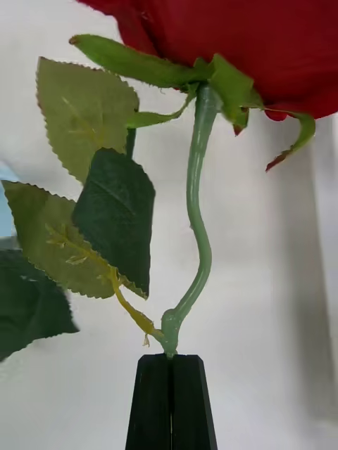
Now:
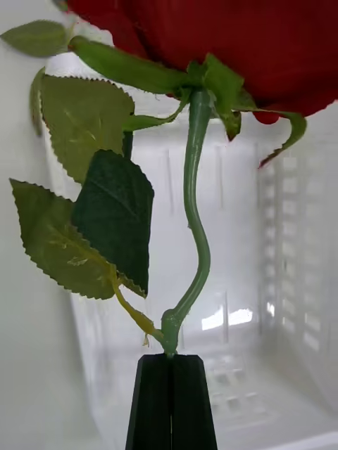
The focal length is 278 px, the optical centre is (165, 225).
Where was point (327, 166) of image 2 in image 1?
out of view
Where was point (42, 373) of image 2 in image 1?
[272, 421]
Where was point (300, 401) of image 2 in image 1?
out of view
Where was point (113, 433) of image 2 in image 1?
out of view
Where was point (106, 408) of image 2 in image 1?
out of view
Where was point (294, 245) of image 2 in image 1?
out of view
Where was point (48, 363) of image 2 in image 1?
[282, 408]
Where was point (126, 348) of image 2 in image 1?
out of view
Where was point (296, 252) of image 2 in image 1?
out of view
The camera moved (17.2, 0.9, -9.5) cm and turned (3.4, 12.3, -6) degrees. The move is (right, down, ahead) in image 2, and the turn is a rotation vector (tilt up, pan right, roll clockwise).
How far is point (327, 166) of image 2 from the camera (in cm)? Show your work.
Same point in image 1: out of view, so can't triangulate
Estimated depth: about 25.8 cm
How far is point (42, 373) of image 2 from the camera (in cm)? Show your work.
Same point in image 1: (272, 421)
Lens distortion: small
Without the rotation = (272, 421) rotated by (-3.4, -12.3, 6) degrees = (190, 443)
Parallax in x = 190 - 42 = 148 px
Pixels from centre = 190 - 165 = 25 px
Depth = (focal length * move right - pixels from centre * move ahead) / parallax = (278 * 17.2 - 25 * (-9.5)) / 148 = (4781.6 - (-237.5)) / 148 = 5019.1 / 148 = 33.9 cm
